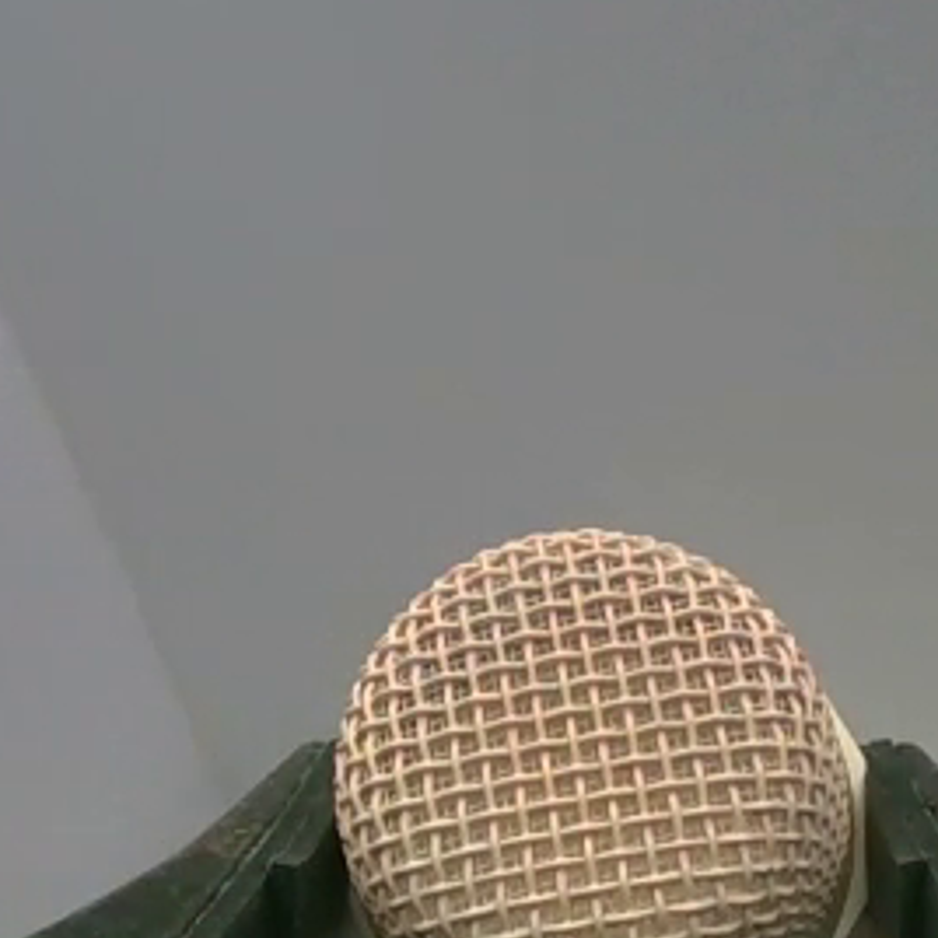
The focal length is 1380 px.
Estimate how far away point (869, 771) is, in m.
0.136
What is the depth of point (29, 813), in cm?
82.6
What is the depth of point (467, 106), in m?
0.622
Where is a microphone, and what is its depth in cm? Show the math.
Position in the image: (593, 806)
Endpoints: (337, 813), (862, 813)
Apparent span = 862 - 337 = 525 px
Real span: about 4.8 cm
Distance from the camera = focal length * real span / apparent span = 1380 * 4.8 / 525 = 12.6 cm
